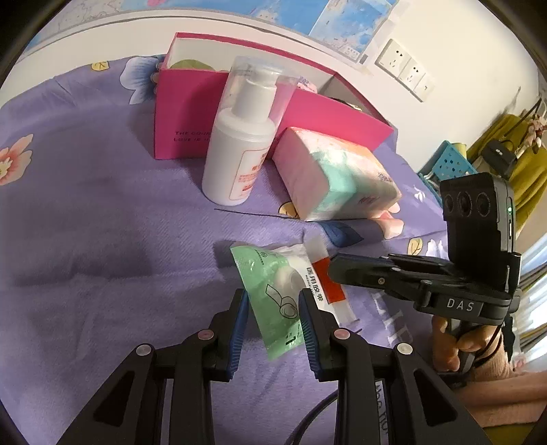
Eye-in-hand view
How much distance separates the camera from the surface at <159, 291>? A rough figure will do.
~116 mm

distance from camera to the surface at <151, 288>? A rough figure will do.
~115 mm

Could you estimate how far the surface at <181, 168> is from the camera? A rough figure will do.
~176 mm

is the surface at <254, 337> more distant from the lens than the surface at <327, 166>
no

